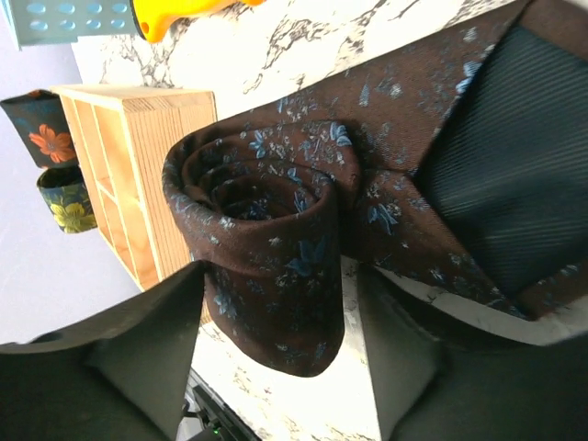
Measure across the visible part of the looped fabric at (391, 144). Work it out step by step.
Physical size ≈ 7.9 cm
Opposite edges: (360, 65), (449, 291)
Size in the image = √((449 - 360)² + (291 - 65)²) = 243 px
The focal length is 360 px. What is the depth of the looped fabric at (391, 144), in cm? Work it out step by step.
Distance from the camera = focal length · physical size / size in the image = 360 · 7.9 / 243 = 11.7 cm
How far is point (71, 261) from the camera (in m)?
0.558
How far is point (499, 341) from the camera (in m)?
0.070
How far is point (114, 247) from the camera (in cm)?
35.9
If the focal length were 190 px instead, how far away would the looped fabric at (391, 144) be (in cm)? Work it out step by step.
Distance from the camera = focal length · physical size / size in the image = 190 · 7.9 / 243 = 6.2 cm
